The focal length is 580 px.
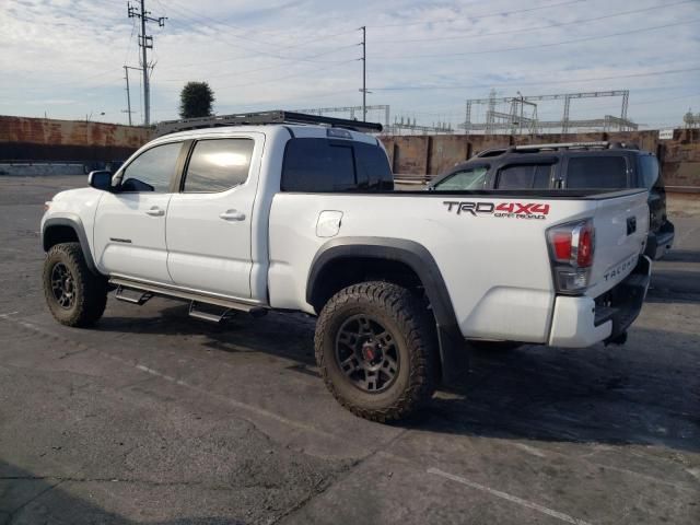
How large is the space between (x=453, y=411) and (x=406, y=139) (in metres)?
18.8

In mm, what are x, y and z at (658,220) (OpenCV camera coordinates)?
(4265, -581, 7945)

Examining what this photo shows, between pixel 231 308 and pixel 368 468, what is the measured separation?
2.00 metres

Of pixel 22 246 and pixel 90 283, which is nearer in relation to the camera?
pixel 90 283

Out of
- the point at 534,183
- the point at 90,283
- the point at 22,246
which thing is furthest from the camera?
the point at 22,246

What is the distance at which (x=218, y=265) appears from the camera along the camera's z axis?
4.57 meters

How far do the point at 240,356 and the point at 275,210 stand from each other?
158 cm

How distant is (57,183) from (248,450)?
92.2 ft

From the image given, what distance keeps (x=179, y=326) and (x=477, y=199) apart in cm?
385

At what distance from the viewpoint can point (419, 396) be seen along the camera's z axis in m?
3.58

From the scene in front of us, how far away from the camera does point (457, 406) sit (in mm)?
4102

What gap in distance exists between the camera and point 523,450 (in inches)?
135

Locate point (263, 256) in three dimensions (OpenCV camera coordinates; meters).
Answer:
(-0.65, -0.04, 4.29)

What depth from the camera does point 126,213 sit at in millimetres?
5277

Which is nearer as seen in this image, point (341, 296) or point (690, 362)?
point (341, 296)

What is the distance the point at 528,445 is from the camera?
3.49 metres

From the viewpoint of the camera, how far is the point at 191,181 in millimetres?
4875

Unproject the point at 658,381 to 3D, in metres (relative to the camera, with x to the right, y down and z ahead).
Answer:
(2.47, 0.95, 4.60)

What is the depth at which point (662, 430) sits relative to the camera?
12.2 ft

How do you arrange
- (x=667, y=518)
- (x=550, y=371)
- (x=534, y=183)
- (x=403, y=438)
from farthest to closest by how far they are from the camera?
(x=534, y=183) → (x=550, y=371) → (x=403, y=438) → (x=667, y=518)

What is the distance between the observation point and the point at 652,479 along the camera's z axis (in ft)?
10.2

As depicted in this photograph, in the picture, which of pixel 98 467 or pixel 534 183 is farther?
pixel 534 183

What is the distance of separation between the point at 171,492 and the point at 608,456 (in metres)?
2.46
